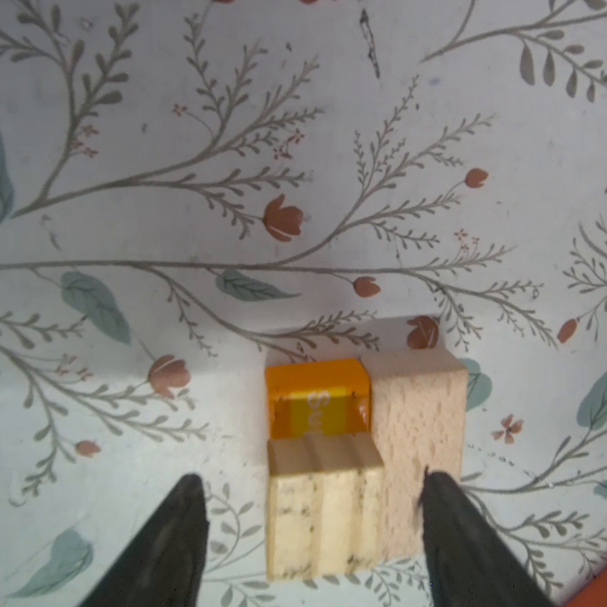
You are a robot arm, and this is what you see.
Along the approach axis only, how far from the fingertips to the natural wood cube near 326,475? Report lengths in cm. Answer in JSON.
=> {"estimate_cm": 0.9}
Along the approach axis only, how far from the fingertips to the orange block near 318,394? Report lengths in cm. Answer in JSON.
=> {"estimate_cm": 2.5}
